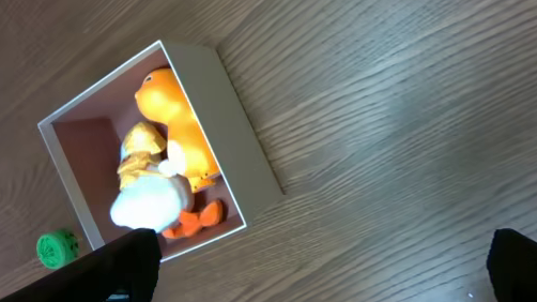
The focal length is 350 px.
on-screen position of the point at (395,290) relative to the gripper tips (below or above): Below
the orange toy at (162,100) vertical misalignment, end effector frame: 6 centimetres down
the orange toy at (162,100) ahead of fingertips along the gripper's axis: 26 centimetres
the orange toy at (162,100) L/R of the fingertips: Left
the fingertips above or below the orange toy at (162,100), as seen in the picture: Below
